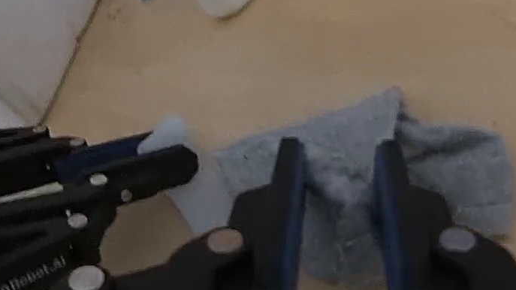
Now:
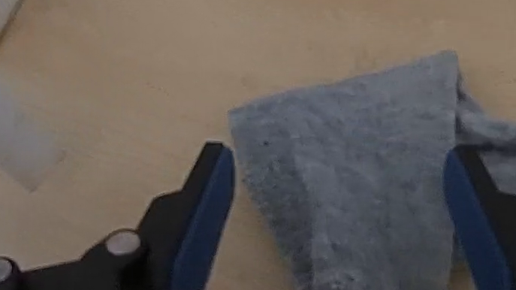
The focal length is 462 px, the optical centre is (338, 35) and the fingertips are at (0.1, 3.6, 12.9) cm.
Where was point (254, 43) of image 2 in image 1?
[261, 110]
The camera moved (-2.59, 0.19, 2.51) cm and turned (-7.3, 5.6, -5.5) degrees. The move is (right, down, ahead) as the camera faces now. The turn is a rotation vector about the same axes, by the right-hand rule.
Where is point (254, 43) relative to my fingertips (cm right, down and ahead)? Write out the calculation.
Same point in image 1: (261, 110)
Lens distortion: small
Corrected for the turn = (261, 110) rotated by (7.3, -5.6, 5.5) degrees = (211, 42)
Parallax in x = 211 - 254 = -43 px
Pixels from centre = 211 - 338 = -127 px
Depth = (focal length × move right - pixels from centre × move ahead) / parallax = (462 × (-2.59) - (-127) × 2.51) / (-43) = (-1196.58 - (-318.77)) / (-43) = -877.81 / (-43) = 20.4 cm
Right of the camera = (x - centre x) × depth / focal length = (254 - 338) × 20.4 / 462 = -3.7 cm
Down from the camera = (y - centre y) × depth / focal length = (43 - 35) × 20.4 / 462 = 0.4 cm
From the fingertips = (right, down, depth) - fingertips = (-3.7, 0.4, 20.4) - (0.1, 3.6, 12.9) = (-3.8, -3.2, 7.5) cm
Would the fingertips close on that exact spot? no
